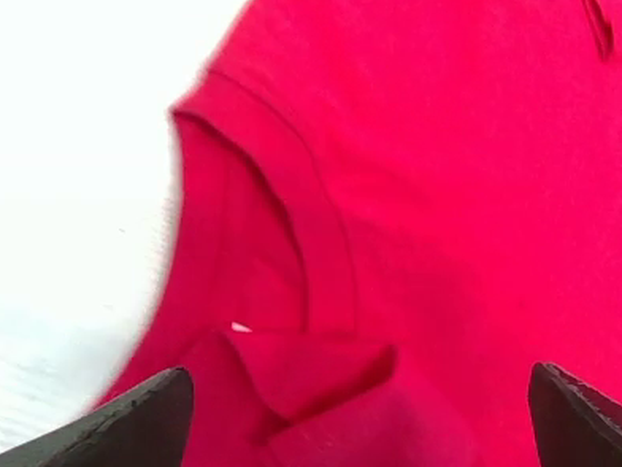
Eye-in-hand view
<question>Do you think the spot at pixel (x=145, y=410) or the spot at pixel (x=621, y=134) is closer to the camera?
Options: the spot at pixel (x=145, y=410) | the spot at pixel (x=621, y=134)</question>
<answer>the spot at pixel (x=145, y=410)</answer>
<question>Which one is closer up, the spot at pixel (x=510, y=227) or the spot at pixel (x=203, y=459)?
Options: the spot at pixel (x=203, y=459) | the spot at pixel (x=510, y=227)</question>
<answer>the spot at pixel (x=203, y=459)</answer>
<question>Tell me the distance between the spot at pixel (x=222, y=86) and the spot at pixel (x=621, y=134).
Options: 11.4 cm | 19.9 cm | 3.8 cm | 6.6 cm</question>
<answer>19.9 cm</answer>
<question>What depth would a depth sensor at the camera report for the spot at pixel (x=545, y=337)?
Options: 79.7 cm | 40.1 cm | 56.5 cm | 28.4 cm</question>
<answer>28.4 cm</answer>
<question>Need depth of the spot at pixel (x=387, y=297) from the camera.
Options: 25.9 cm | 13.4 cm</question>
<answer>25.9 cm</answer>
